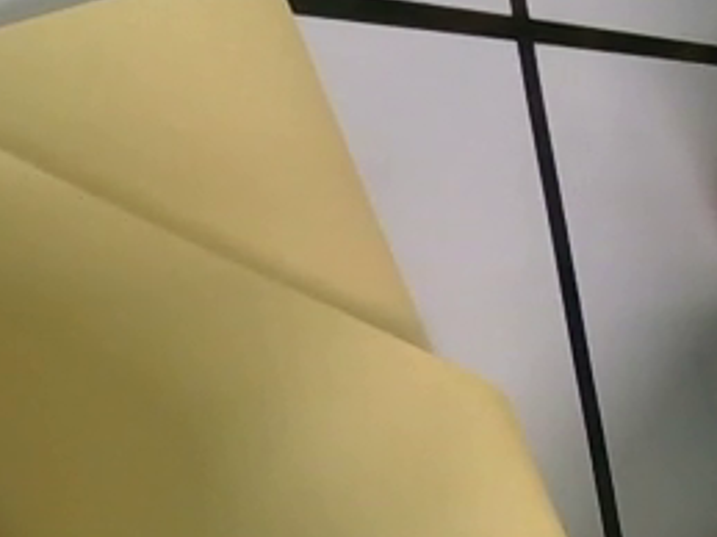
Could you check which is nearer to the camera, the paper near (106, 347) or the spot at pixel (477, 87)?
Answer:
The paper near (106, 347), by the look of it.
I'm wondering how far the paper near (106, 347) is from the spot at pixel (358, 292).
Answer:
Estimated: 3.6 cm.
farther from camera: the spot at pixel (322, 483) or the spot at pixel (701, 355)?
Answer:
The spot at pixel (701, 355), I'd say.
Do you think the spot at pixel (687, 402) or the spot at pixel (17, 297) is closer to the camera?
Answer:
The spot at pixel (17, 297) is closer to the camera.
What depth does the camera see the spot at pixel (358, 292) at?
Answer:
The depth is 13.6 cm.
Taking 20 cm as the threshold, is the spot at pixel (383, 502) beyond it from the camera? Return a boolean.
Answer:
false
